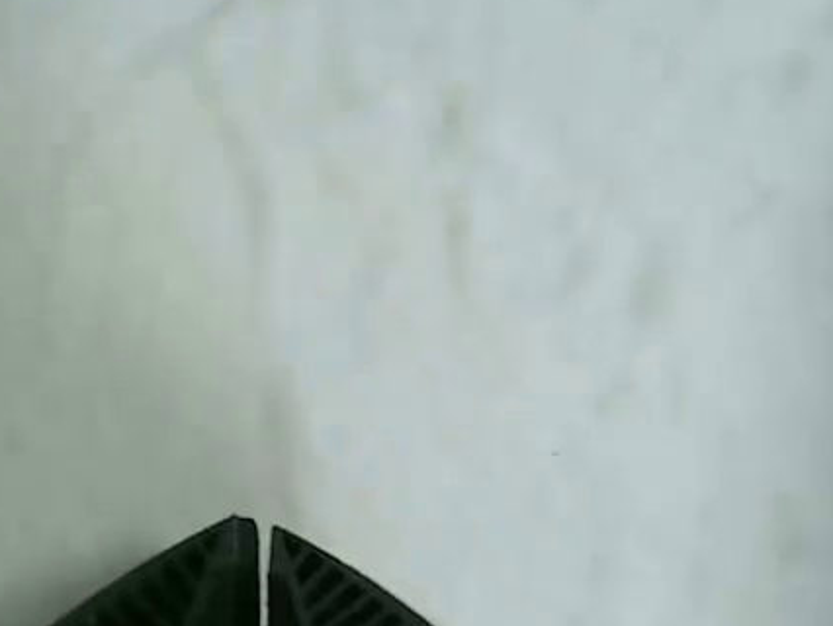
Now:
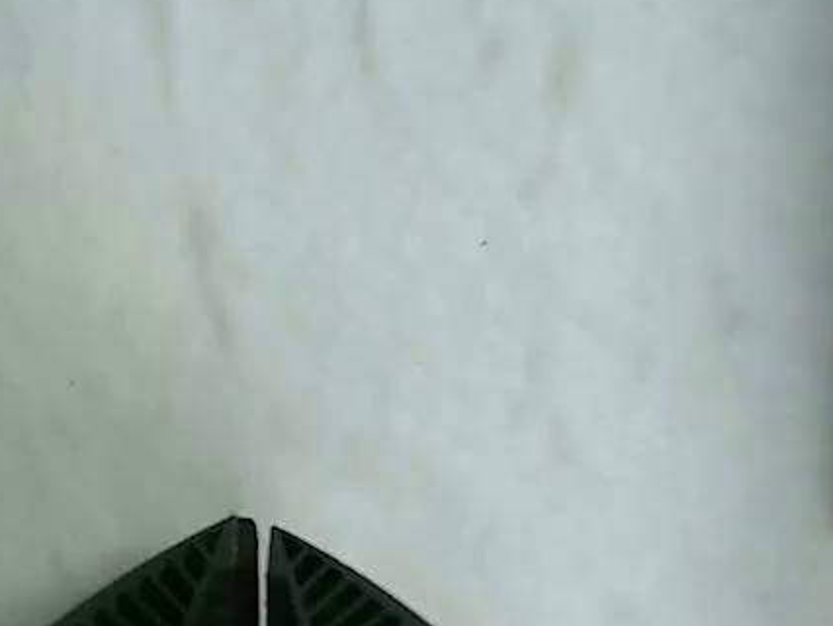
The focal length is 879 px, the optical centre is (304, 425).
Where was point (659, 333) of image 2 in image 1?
[715, 560]
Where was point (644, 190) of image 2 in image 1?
[709, 416]
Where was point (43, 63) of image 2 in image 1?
[142, 244]
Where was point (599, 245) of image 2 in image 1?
[661, 467]
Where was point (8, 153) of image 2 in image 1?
[100, 328]
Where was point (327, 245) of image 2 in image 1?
[398, 443]
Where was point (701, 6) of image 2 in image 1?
[776, 241]
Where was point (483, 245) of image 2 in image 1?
[549, 457]
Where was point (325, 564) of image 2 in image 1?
on the gripper
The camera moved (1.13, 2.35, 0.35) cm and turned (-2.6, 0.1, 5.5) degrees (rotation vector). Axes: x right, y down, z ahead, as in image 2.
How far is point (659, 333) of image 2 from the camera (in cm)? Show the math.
Same point in image 1: (715, 560)
Lens distortion: small
Without the rotation = (715, 560) rotated by (2.6, -0.1, -5.5) degrees = (720, 480)
Shift in y = 480 - 333 = 147 px
Pixels from centre = 480 - 425 = 55 px
Depth = (focal length * move down - pixels from centre * move ahead) / shift = (879 * 2.35 - 55 * 0.35) / 147 = (2065.65 - 19.25) / 147 = 2046.4 / 147 = 13.9 cm
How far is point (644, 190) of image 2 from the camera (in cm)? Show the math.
Same point in image 1: (709, 416)
Lens distortion: small
Without the rotation = (709, 416) rotated by (2.6, -0.1, -5.5) degrees = (704, 337)
Shift in y = 337 - 190 = 147 px
Pixels from centre = 337 - 425 = -88 px
Depth = (focal length * move down - pixels from centre * move ahead) / shift = (879 * 2.35 - (-88) * 0.35) / 147 = (2065.65 - (-30.8)) / 147 = 2096.45 / 147 = 14.3 cm
